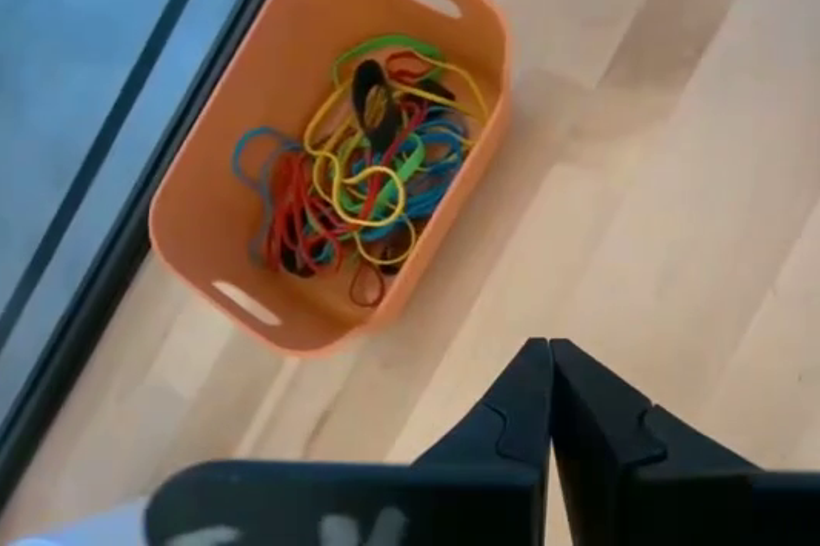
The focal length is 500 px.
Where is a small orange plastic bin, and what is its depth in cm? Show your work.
Location: (313, 23)
Edge pixels: (222, 78), (455, 213)
Span in pixels = √((455 − 222)² + (213 − 78)²) = 269 px
Physical span ≈ 14.9 cm
Depth = focal length × physical span ÷ span in pixels = 500 × 14.9 ÷ 269 = 27.7 cm
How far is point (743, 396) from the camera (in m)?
0.263
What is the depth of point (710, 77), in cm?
28.9
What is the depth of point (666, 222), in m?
0.284
